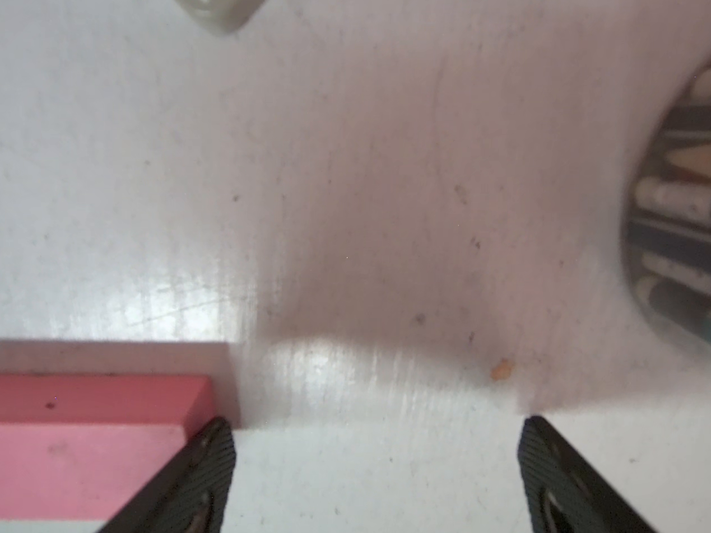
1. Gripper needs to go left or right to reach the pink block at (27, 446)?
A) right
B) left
B) left
